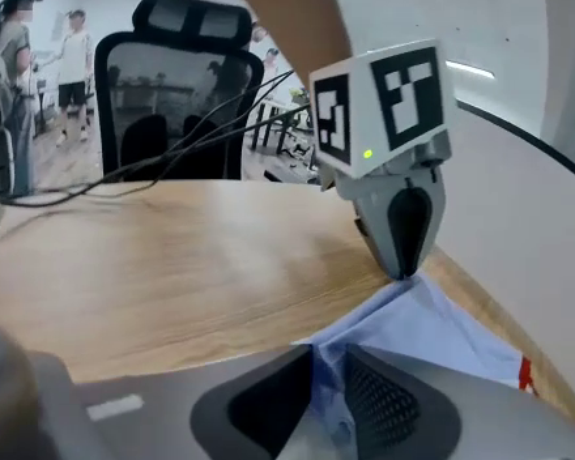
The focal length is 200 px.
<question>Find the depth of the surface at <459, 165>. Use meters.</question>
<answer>0.25 m</answer>
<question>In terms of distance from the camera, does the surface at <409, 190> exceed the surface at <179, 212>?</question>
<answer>no</answer>
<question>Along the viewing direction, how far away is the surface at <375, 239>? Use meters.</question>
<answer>0.16 m</answer>
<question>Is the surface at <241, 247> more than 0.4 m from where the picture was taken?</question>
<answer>no</answer>
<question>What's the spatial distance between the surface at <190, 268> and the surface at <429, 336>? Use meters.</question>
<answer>0.21 m</answer>
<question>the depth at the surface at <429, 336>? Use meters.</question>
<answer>0.13 m</answer>
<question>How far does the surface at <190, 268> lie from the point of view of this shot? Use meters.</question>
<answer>0.15 m</answer>
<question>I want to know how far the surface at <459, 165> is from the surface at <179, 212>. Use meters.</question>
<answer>0.41 m</answer>
